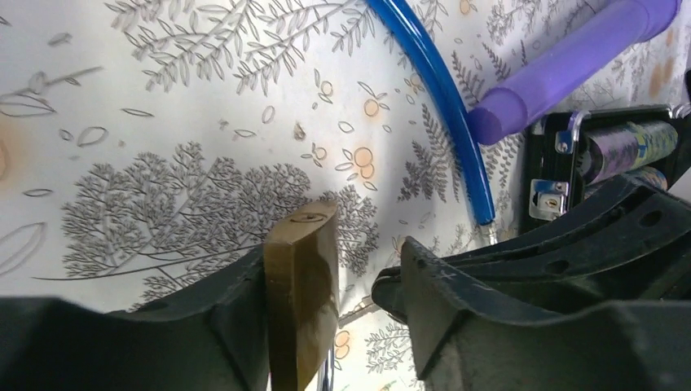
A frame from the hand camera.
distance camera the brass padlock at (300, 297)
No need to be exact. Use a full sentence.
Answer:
The brass padlock at (300, 297) is at a depth of 11 cm.
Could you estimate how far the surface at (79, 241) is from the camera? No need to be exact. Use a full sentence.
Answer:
Along the camera's viewing axis, the surface at (79, 241) is 11 cm out.
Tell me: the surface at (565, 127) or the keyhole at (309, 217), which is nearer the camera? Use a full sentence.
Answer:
The nearer to the camera, of the surface at (565, 127) and the keyhole at (309, 217), is the keyhole at (309, 217).
